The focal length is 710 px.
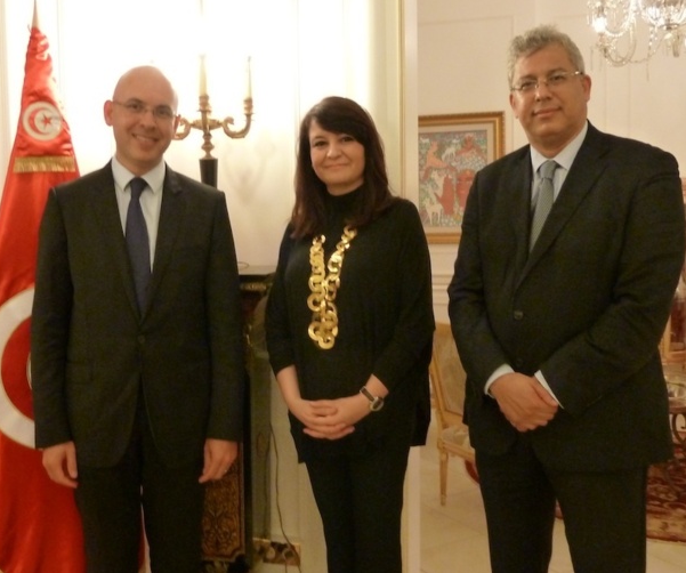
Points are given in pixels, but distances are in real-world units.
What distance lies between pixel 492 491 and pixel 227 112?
1481 mm

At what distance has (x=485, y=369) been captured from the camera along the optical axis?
1511mm

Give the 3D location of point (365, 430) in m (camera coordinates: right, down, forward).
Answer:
(0.05, 0.34, 1.66)

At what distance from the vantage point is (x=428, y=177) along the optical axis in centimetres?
517

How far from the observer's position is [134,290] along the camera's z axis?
1667 mm

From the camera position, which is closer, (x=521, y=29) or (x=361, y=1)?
(x=361, y=1)

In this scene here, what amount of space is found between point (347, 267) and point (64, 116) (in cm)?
104

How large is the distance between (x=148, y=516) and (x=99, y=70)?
1501 millimetres

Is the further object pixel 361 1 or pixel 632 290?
pixel 361 1

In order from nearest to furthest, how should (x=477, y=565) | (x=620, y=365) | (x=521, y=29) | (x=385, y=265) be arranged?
(x=620, y=365) → (x=385, y=265) → (x=477, y=565) → (x=521, y=29)

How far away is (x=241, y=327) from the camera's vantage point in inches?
69.8

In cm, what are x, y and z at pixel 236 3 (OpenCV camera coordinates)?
(-35, -92, 231)

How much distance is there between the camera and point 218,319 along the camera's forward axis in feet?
5.70

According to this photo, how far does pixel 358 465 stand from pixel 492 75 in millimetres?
3968

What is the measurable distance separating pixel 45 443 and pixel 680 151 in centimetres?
496

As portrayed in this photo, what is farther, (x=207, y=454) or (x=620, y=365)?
(x=207, y=454)

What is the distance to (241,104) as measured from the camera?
2339mm

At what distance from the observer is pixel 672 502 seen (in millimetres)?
3462

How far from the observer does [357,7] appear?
223cm

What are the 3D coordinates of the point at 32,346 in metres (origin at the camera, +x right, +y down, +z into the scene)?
(-0.74, 0.14, 1.68)

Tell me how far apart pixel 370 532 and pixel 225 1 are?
5.60 feet

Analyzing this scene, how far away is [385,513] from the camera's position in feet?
5.50

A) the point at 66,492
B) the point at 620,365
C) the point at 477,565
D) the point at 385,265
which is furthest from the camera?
the point at 477,565
